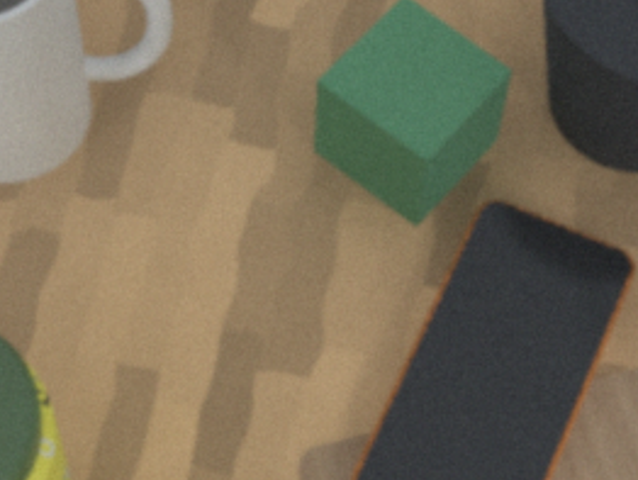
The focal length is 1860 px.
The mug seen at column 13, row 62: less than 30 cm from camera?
No
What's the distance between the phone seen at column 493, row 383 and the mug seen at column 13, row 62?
22.2 cm
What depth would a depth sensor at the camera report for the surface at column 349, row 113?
74.3 cm
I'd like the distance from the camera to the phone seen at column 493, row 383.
73.4 cm
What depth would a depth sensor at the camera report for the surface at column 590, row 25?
71.3 cm
